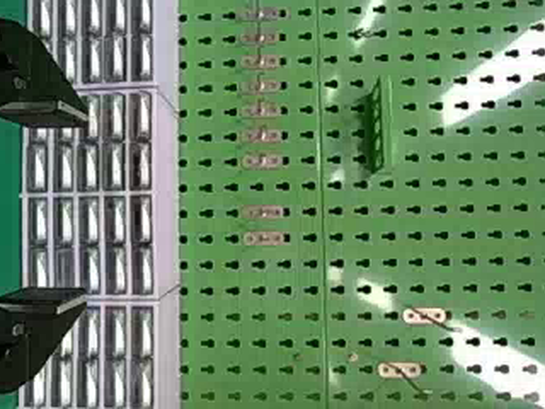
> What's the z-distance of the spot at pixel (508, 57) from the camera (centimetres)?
about 74.3 centimetres
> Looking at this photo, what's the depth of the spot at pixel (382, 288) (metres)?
about 0.711 metres
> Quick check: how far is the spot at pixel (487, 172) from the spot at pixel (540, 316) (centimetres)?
about 28.2 centimetres
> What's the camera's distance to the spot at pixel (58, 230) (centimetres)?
about 55.1 centimetres
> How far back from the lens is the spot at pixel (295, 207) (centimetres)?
about 71.8 centimetres
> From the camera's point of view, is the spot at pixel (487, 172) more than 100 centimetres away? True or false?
false
